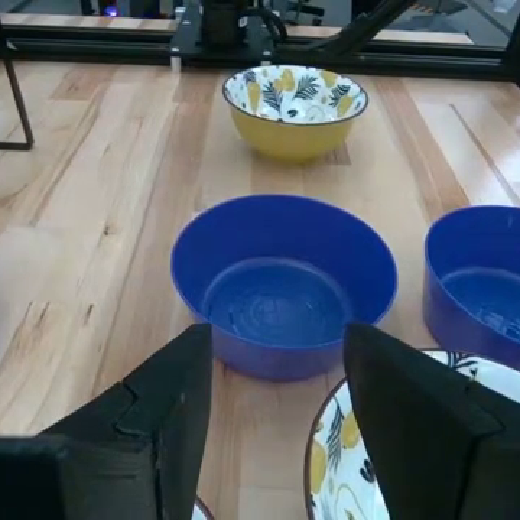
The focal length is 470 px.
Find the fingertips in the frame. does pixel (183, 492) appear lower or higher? In the frame, pixel (183, 492) appears lower than the fingertips.
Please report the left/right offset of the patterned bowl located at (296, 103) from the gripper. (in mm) Approximately 43 mm to the right.
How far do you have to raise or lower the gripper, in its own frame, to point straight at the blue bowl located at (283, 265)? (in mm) Go 51 mm down.
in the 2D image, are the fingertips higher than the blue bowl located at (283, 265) No.
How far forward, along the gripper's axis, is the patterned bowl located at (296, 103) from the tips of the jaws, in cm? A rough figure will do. It's 38 cm.
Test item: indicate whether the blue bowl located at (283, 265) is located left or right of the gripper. Right, judging by the image.
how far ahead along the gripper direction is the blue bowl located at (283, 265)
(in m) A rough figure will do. I'd say 0.20 m.
